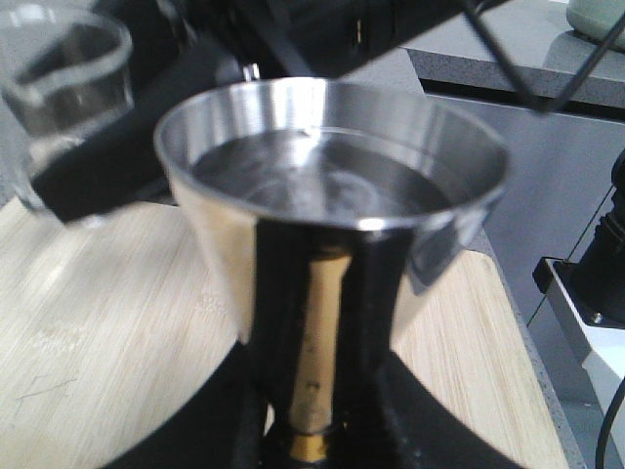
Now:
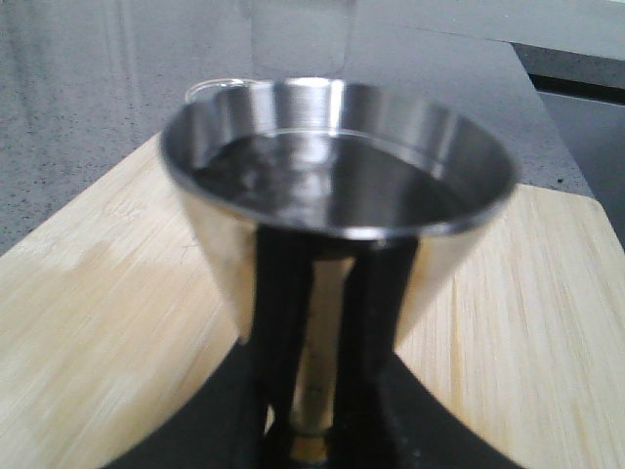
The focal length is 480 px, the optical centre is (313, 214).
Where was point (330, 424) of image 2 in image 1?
moved
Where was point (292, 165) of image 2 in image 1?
moved
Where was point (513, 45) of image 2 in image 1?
[408, 51]
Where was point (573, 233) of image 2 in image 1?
[466, 301]
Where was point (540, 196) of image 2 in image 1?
hidden
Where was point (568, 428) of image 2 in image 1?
out of view
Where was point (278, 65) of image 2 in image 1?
hidden
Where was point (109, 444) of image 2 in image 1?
out of view
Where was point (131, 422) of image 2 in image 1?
out of view
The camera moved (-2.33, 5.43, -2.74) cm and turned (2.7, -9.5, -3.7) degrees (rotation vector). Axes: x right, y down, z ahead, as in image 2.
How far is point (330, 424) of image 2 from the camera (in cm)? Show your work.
In image 1: it moved, so can't triangulate
Depth by eye: about 8.5 cm
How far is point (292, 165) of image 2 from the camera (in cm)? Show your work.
In image 1: it moved, so can't triangulate
Depth by eye: about 10.6 cm
